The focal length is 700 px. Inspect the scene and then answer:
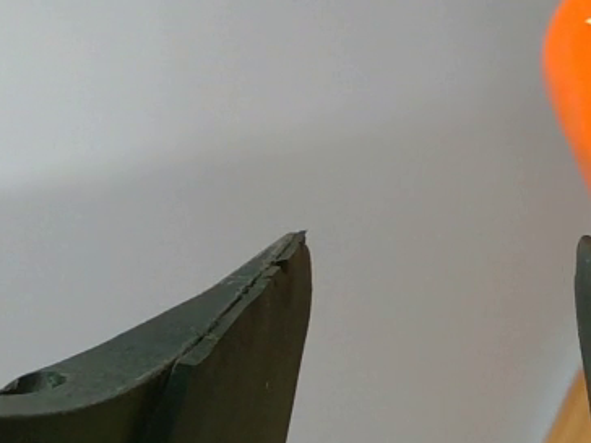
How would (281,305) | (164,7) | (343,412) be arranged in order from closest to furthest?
(281,305) → (164,7) → (343,412)

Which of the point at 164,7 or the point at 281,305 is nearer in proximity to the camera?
the point at 281,305

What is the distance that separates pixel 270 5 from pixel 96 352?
1.726ft

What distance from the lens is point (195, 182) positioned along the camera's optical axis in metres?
0.633

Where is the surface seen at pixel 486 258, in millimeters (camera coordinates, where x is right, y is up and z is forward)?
(174, -35, 627)

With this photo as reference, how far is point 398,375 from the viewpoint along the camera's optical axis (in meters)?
0.665

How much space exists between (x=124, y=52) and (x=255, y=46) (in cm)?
10.6

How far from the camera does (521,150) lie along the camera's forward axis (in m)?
0.597

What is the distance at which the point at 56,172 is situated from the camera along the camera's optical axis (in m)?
0.643

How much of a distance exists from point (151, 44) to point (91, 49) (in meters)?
0.048

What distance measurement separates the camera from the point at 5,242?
66.6cm

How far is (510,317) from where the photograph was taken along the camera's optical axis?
0.641 meters

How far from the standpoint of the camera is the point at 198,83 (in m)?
0.609

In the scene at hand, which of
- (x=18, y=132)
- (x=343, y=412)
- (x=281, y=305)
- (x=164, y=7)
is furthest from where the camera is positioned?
(x=343, y=412)

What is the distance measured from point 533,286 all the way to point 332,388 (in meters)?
0.210

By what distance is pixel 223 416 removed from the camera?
0.093 meters

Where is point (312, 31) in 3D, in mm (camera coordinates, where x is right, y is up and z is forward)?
(15, 158, 586)

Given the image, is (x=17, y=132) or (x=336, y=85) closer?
(x=336, y=85)

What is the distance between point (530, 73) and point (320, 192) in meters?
0.210

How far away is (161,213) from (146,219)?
1.4 centimetres

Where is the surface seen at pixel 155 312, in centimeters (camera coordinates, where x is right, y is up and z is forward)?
(-11.9, -7.9, 66.9)

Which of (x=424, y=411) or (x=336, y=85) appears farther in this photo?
(x=424, y=411)

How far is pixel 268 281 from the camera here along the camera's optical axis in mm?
116
